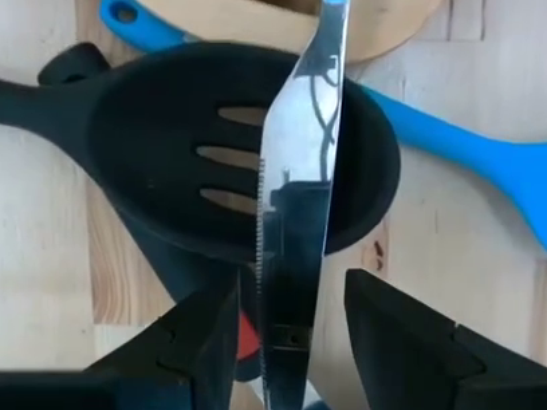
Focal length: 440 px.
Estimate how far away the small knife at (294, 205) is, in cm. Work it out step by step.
Physical size ≈ 1.5 cm
Endpoints: (259, 201), (329, 209)
Size in pixels = √((329 - 259)² + (209 - 201)²) = 70 px
Depth = focal length × physical size / size in pixels = 440 × 1.5 / 70 = 9.4 cm
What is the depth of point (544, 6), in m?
0.133
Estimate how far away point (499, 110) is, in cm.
13.8
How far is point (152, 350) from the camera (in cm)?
6.5
